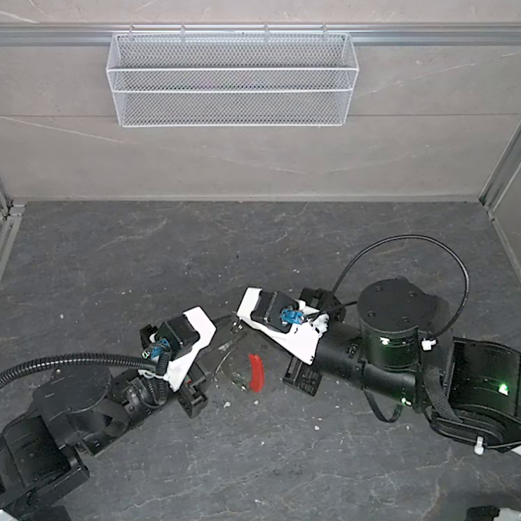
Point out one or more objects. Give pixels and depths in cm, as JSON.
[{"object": "white wire mesh basket", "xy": [179, 91], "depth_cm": 94.8}]
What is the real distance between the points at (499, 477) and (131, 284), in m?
0.756
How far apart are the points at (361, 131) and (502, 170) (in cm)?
35.5
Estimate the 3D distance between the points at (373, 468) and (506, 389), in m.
0.496
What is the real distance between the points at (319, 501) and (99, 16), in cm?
90.4
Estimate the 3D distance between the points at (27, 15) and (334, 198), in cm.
76.5
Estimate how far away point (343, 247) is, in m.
1.135
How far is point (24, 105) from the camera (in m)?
1.065
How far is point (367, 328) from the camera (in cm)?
41.8
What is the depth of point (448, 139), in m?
1.128
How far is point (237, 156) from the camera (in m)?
1.162
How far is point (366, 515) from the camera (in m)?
0.798
